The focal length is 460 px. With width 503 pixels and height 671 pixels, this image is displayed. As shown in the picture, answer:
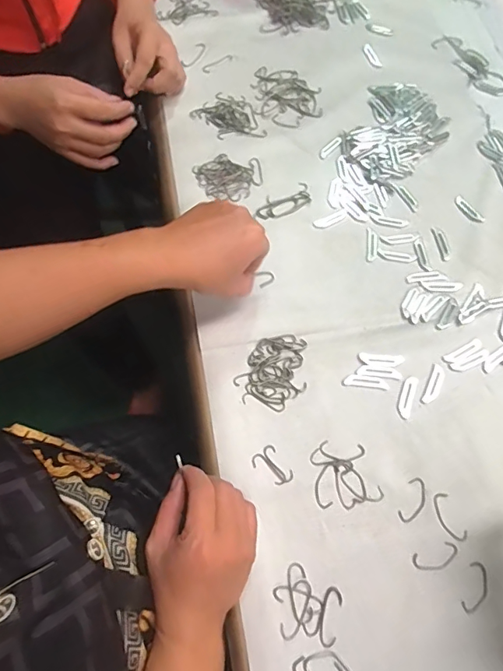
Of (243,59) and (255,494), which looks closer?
(255,494)

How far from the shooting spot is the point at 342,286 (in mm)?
478

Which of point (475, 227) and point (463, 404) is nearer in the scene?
point (463, 404)

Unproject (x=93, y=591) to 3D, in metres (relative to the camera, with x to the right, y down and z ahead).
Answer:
(-0.090, 0.145, 0.261)

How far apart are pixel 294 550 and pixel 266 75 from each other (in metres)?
0.562

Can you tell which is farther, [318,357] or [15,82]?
[15,82]

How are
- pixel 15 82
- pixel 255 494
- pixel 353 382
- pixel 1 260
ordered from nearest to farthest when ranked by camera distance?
pixel 1 260 → pixel 255 494 → pixel 353 382 → pixel 15 82

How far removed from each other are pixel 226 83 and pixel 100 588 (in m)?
0.575

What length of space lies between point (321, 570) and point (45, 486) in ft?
0.737

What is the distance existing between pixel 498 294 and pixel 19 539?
18.23 inches

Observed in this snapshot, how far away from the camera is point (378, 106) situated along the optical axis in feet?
1.870

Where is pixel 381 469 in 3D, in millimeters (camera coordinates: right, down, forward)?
(114, 118, 405)

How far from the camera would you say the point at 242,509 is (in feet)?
1.180

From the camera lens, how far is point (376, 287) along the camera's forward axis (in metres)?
0.476

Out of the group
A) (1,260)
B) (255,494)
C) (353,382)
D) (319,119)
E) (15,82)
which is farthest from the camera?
(319,119)

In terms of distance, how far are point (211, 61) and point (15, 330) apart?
466 millimetres

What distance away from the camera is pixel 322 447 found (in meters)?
0.413

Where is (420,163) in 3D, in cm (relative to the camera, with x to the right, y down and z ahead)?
(19.7, -20.0, 53.8)

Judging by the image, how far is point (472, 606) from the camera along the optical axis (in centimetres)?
36.3

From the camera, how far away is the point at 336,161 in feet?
1.782

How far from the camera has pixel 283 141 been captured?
56.0 cm

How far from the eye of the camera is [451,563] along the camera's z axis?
1.228 feet

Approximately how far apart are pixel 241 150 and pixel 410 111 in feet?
0.693
